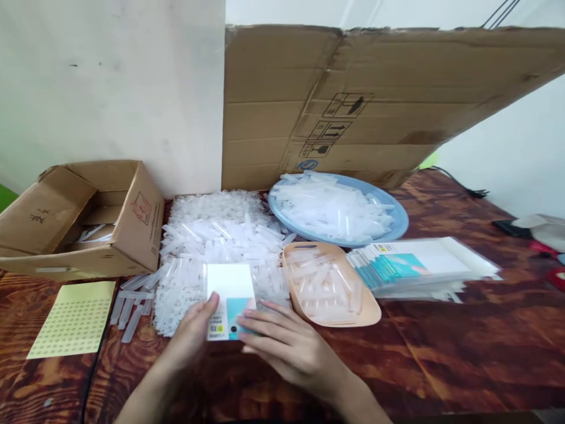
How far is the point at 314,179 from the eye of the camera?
61.6 cm

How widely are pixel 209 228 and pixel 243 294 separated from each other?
22.4 cm

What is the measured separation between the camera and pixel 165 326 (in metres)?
0.299

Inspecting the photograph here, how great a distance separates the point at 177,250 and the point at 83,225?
313 mm

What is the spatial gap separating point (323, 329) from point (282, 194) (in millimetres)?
410

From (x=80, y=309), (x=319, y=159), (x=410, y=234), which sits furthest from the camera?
(x=410, y=234)

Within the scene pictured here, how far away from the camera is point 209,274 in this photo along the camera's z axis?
0.319 metres

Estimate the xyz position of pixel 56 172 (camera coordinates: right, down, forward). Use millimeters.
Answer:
(-505, -123, 278)

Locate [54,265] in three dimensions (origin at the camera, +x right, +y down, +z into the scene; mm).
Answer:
(-327, 107, 179)

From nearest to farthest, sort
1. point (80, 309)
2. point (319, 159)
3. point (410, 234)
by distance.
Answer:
point (80, 309)
point (319, 159)
point (410, 234)

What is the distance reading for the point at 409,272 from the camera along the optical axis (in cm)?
43.8

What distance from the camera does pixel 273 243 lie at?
18.60 inches

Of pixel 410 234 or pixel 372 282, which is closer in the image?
pixel 372 282

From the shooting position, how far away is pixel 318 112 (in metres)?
0.466

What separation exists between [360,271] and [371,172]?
1.480ft

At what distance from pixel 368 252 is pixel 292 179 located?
12.31 inches

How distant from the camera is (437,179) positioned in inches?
38.83

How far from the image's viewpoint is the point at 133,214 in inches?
11.17

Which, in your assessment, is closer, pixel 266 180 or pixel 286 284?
pixel 286 284

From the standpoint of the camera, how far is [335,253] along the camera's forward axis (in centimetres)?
53.4

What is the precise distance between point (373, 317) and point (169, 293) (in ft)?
1.320

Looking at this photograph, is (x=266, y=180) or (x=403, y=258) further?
(x=266, y=180)

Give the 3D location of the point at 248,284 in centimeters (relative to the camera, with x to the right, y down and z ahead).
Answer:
(-5.9, 17.3, 32.7)
